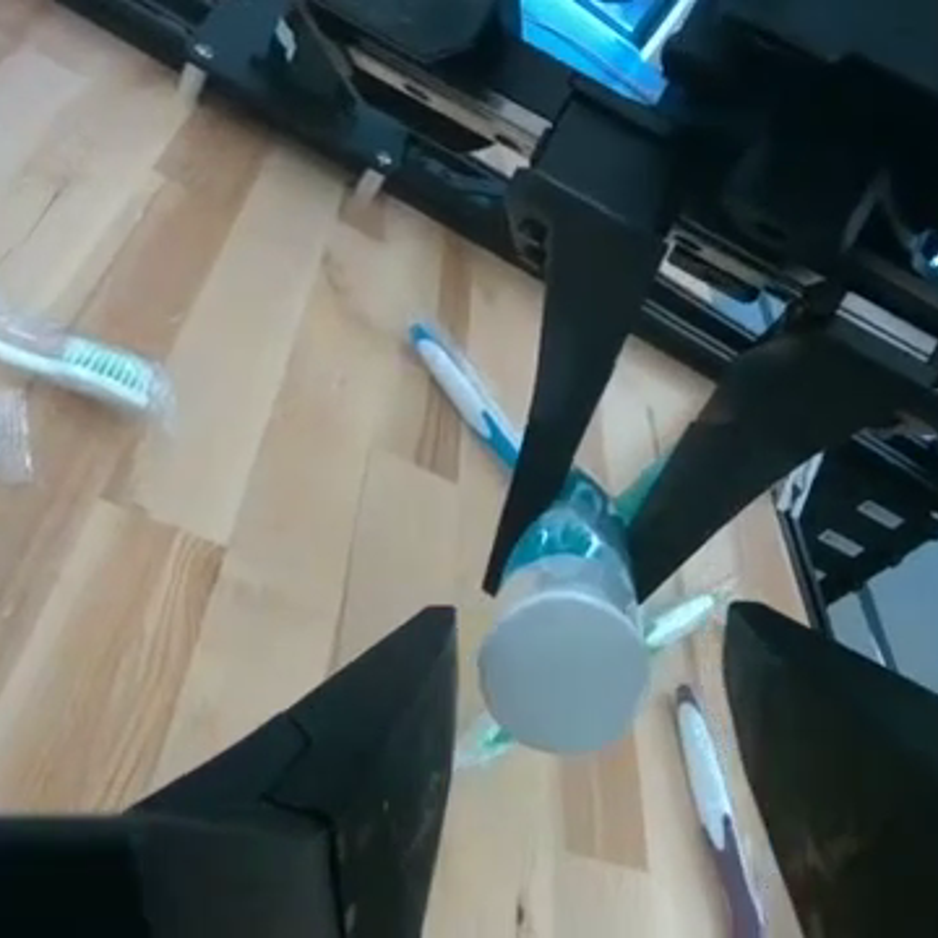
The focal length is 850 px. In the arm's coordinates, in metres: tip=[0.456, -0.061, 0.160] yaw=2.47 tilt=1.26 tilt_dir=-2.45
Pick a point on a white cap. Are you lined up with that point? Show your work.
White cap: at (561, 655)
Going straight down, the gripper lands at: (596, 628)
Offset right in the picture ≈ -0.001 m
Offset up in the picture ≈ -0.002 m
Picture right, in the arm's axes = (cos(yaw), sin(yaw)) = (cos(2.47), sin(2.47)) = (-0.783, 0.622)
Picture up, in the arm's axes = (-sin(yaw), cos(yaw)) = (-0.622, -0.783)
Move = offset right × picture right + offset up × picture up = -0.001 × (-0.783, 0.622) + (-0.002) × (-0.622, -0.783) = (0.002, 0.001) m
Target = tip + move = (0.456, -0.061) + (0.002, 0.001) = (0.458, -0.060) m
Length of the move = √(0.002² + 0.001²) = 0.002 m
Lined up (within 0.02 m)? 0.002 < 0.02, so yes
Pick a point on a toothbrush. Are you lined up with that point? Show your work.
Toothbrush: at (92, 368)
Going straight down, the gripper lands at: (596, 628)
Offset right in the picture ≈ -0.092 m
Offset up in the picture ≈ 0.170 m
Picture right, in the arm's axes = (cos(yaw), sin(yaw)) = (cos(2.47), sin(2.47)) = (-0.783, 0.622)
Picture up, in the arm's axes = (-sin(yaw), cos(yaw)) = (-0.622, -0.783)
Move = offset right × picture right + offset up × picture up = -0.092 × (-0.783, 0.622) + 0.170 × (-0.622, -0.783) = (-0.034, -0.190) m
Target = tip + move = (0.456, -0.061) + (-0.034, -0.190) = (0.422, -0.251) m
Length of the move = √((-0.034)² + (-0.190)²) = 0.193 m
Lined up (within 0.02 m)? 0.193 ≥ 0.02, so no
